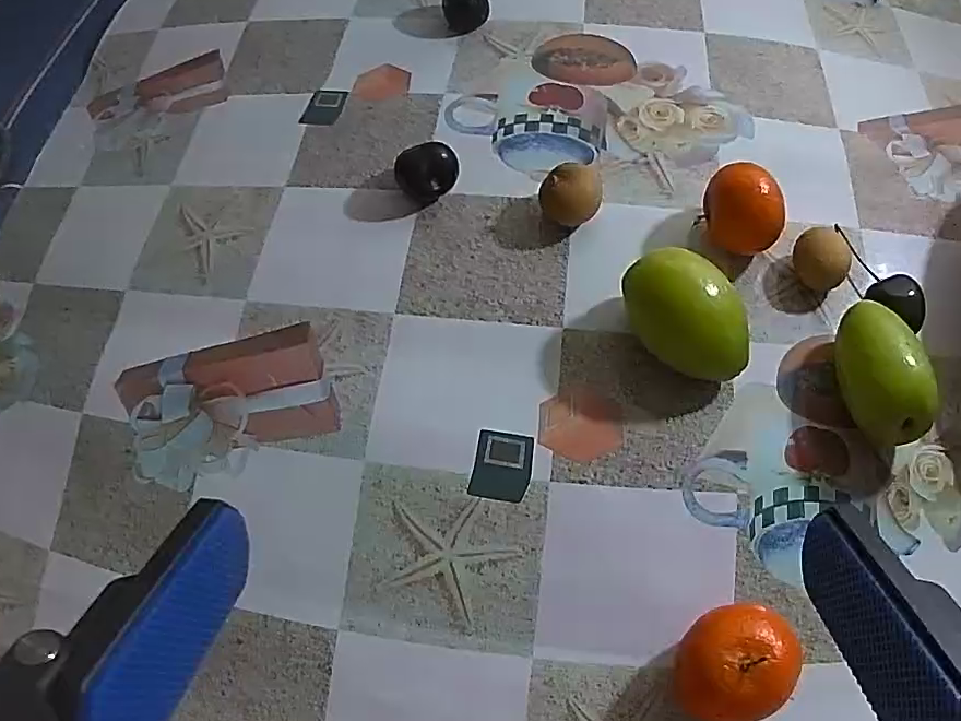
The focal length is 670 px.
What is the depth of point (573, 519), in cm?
22.1
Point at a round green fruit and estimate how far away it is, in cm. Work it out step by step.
Location: (686, 310)
Opposite edges: (635, 262), (743, 370)
Size in the image = √((743 − 635)² + (370 − 262)²) = 153 px
Physical size ≈ 5.5 cm
Depth = focal length × physical size ÷ size in the image = 670 × 5.5 ÷ 153 = 24.1 cm
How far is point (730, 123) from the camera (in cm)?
30.6
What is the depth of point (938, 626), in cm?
6.8
